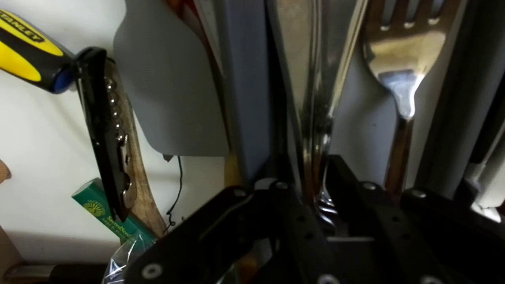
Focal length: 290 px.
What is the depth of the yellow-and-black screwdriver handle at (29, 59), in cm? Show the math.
Real span ≈ 2.9 cm
Edges: (20, 78), (42, 33)
Span in pixels = √((42 − 20)² + (78 − 33)²) = 50 px
Distance from the camera = focal length × real span ÷ span in pixels = 290 × 2.9 ÷ 50 = 16.8 cm
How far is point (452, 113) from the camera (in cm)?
15.5
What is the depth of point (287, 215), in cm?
9.8
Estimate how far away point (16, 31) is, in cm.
15.6
